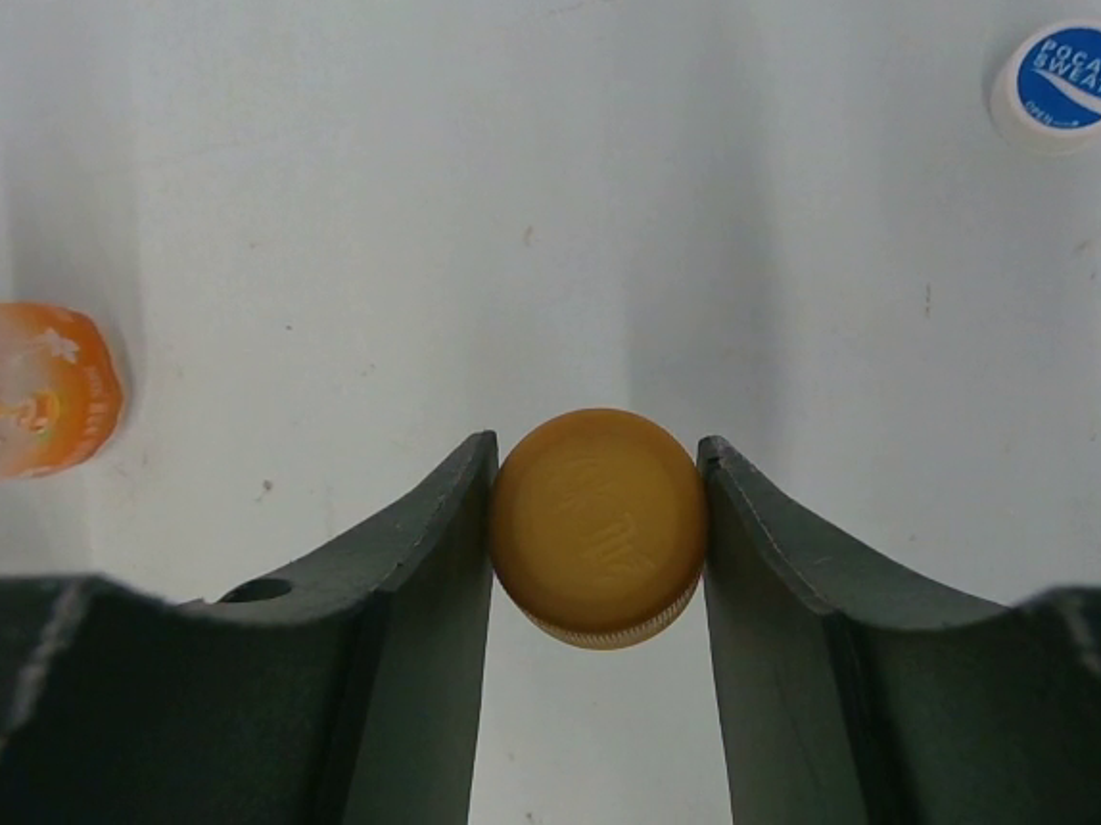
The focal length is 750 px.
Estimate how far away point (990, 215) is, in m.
0.20
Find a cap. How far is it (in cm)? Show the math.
Location: (599, 517)
Edge pixels: (597, 409), (597, 647)
Size in the image = 647 - 409 = 238 px
True size ≈ 4.0 cm
Distance = focal length × true size / size in the image = 750 × 4.0 / 238 = 12.6 cm
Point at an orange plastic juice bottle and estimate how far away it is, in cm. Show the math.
Location: (52, 394)
Edge pixels: (52, 306), (52, 471)
Size in the image = 471 - 306 = 165 px
True size ≈ 6.0 cm
Distance = focal length × true size / size in the image = 750 × 6.0 / 165 = 27.3 cm
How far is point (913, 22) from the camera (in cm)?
20.3
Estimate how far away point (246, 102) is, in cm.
26.9
